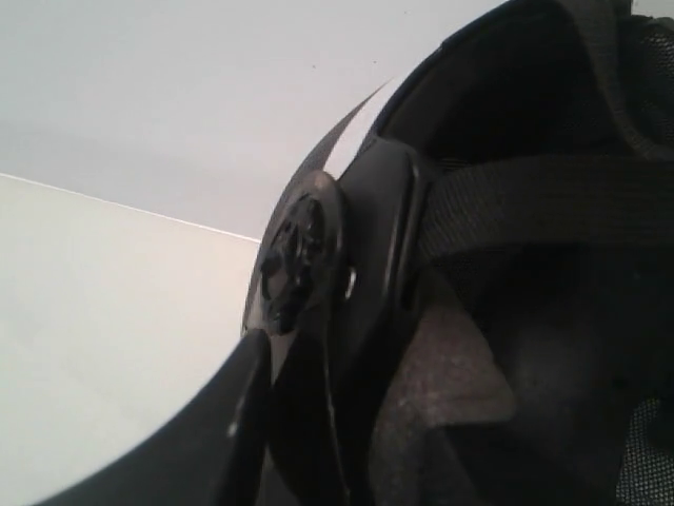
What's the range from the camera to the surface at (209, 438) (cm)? around 7.3 cm
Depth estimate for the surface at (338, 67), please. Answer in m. around 0.535 m
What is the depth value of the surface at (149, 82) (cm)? around 65.3 cm
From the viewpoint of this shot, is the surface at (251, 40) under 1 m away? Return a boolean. true
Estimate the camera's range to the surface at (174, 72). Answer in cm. around 62.6 cm
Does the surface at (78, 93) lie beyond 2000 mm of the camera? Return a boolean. false
